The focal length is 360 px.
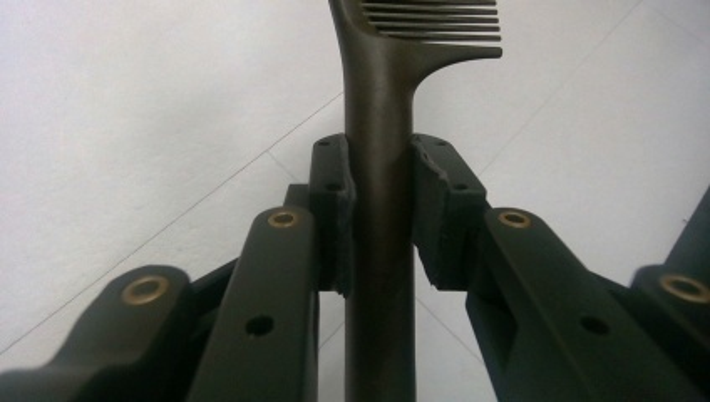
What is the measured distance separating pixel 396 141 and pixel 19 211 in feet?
0.612

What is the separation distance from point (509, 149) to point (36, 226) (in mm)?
253

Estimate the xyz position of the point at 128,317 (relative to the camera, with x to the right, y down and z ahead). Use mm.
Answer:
(-34, 17, 54)

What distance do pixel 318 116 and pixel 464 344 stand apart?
144 millimetres

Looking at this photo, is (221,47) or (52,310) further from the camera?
(221,47)

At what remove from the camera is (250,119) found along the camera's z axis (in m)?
0.205

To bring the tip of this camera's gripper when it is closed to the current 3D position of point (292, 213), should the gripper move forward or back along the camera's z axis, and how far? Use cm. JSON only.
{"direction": "back", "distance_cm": 2.8}

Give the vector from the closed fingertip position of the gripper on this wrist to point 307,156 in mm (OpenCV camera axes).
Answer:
(-31, -20, 93)

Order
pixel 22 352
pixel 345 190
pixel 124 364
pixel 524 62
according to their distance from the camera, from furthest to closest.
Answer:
pixel 524 62, pixel 22 352, pixel 345 190, pixel 124 364

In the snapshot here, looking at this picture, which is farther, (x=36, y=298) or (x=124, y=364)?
(x=36, y=298)

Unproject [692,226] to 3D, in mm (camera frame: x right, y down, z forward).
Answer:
(201, 15, 215)

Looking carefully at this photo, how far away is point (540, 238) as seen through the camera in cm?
7.2

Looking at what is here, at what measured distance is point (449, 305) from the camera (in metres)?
0.181

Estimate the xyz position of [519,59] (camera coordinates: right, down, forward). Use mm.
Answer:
(112, -97, 246)

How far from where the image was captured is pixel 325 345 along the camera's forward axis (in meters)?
0.167

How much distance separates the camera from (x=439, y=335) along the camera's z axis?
0.576 ft

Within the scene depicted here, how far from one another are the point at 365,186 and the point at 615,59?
0.849 ft

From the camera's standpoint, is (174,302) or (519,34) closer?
(174,302)

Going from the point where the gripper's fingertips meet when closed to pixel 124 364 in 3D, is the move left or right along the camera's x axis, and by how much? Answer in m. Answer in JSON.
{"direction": "left", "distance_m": 0.034}

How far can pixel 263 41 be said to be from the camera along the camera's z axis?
225 millimetres

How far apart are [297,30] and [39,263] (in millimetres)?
187

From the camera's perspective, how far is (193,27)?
0.222m

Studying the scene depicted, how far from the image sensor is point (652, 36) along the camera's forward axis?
270 mm

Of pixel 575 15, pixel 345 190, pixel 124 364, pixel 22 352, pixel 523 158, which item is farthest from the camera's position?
pixel 575 15

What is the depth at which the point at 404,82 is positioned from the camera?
9.9 centimetres

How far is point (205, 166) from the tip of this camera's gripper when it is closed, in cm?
11.9

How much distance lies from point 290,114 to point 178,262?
9.9 centimetres
